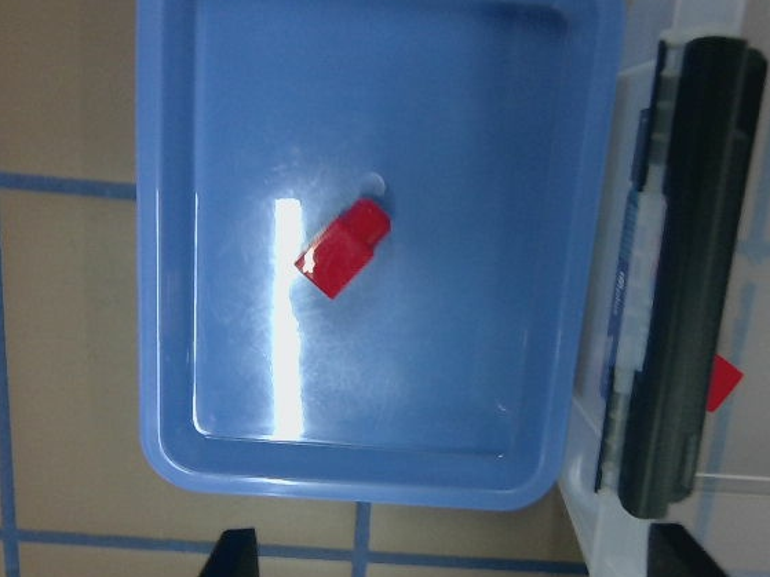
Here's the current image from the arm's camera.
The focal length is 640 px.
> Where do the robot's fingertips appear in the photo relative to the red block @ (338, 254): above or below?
below
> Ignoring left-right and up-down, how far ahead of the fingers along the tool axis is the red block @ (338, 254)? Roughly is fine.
~198 mm
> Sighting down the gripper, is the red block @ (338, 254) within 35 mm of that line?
nope
